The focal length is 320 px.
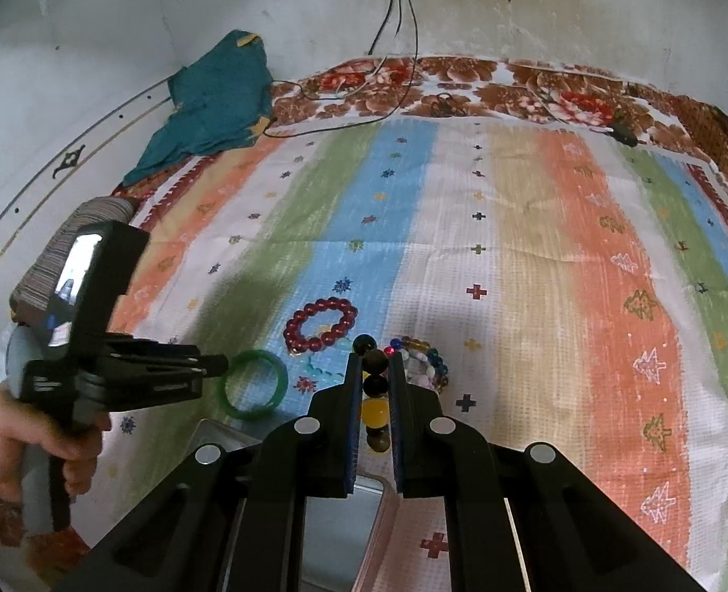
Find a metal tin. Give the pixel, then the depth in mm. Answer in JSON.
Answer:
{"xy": [339, 527], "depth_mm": 191}

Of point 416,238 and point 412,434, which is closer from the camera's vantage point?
point 412,434

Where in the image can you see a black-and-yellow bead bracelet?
(373, 402)

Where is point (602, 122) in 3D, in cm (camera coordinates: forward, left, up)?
(50.5, -54.6, 39.9)

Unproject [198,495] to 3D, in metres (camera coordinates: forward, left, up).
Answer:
(0.049, 0.034, -0.040)

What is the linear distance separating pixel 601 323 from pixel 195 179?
31.21 inches

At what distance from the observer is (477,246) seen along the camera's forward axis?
1.110ft

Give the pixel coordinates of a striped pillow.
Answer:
[68,240]

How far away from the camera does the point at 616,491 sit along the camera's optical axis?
6.10 inches

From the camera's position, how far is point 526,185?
40.2 cm

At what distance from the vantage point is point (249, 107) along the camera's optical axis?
75.1 cm

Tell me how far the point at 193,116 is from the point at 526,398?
992mm

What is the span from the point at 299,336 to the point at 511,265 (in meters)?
0.23

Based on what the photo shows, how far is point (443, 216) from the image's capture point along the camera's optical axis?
38.6 centimetres

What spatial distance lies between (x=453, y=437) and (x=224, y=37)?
4.284 feet

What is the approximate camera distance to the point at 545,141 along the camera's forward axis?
0.48m

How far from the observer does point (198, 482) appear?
0.05m

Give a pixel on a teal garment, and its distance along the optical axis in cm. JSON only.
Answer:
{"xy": [214, 99], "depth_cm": 73.6}

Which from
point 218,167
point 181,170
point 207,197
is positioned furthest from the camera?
point 181,170

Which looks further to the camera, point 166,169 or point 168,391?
point 166,169

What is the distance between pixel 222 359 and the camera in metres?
0.25
